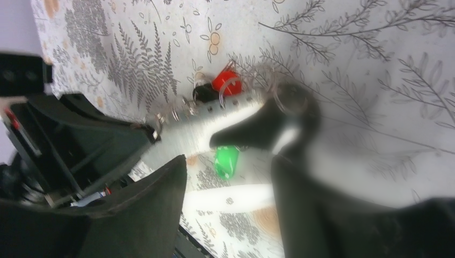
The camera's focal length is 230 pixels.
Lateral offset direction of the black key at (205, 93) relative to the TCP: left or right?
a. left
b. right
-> a.
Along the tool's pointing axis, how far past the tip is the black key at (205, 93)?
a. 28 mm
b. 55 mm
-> b.
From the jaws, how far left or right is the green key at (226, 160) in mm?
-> left: 2 mm
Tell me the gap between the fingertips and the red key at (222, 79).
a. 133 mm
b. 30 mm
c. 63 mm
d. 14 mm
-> c.
